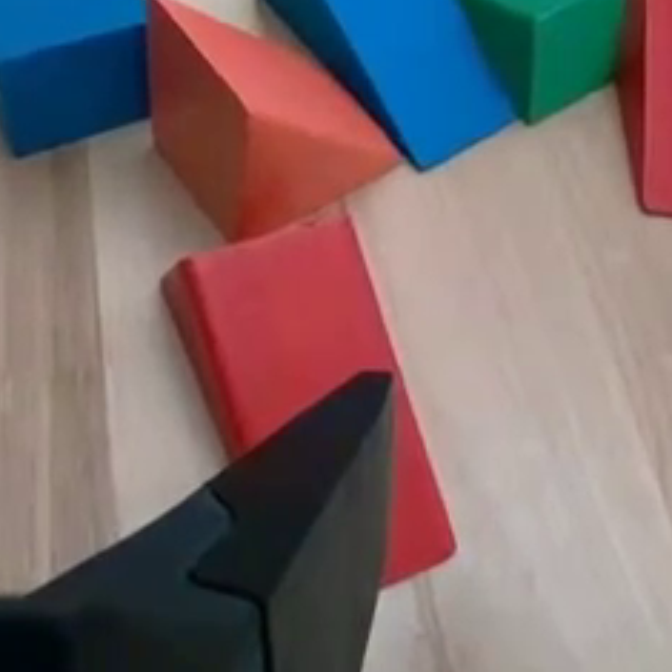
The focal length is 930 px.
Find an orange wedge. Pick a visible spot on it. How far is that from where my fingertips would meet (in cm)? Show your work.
Where the fingertips would meet: at (548, 404), depth: about 10.9 cm
Orange wedge: at (250, 112), depth: about 14.4 cm
Forward = object depth - fingertip depth = 14.4 - 10.9 = 3.5 cm
Right of the fingertips: about -4.3 cm
Down from the fingertips: about -3.9 cm
Total distance = sqrt(forward^2 + right^2 + down^2) = sqrt(3.5^2 + (-4.3)^2 + (-3.9)^2) = 6.8 cm
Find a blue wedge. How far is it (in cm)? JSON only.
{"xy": [378, 12], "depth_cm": 19.3}
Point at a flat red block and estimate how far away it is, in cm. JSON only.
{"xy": [298, 370], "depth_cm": 14.5}
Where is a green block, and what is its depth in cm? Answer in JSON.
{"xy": [519, 7], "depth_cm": 19.4}
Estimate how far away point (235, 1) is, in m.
0.205
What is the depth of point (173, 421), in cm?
15.3
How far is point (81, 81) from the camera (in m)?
0.166
